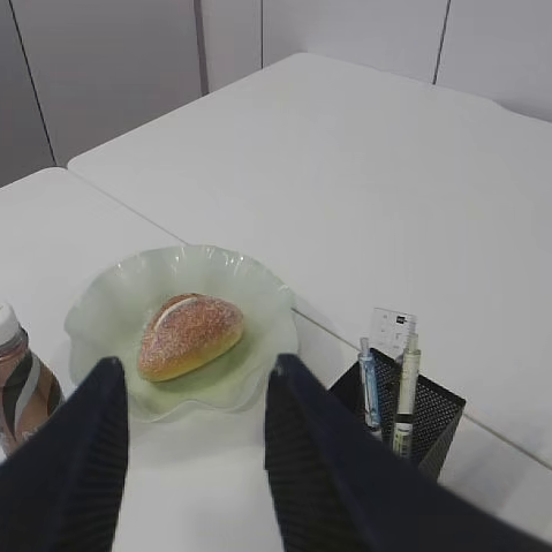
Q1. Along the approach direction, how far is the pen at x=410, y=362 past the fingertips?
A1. 207 millimeters.

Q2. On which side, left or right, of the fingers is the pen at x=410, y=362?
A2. Right.

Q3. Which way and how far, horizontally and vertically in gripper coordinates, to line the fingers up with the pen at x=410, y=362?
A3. Right by 146 millimeters, down by 147 millimeters.

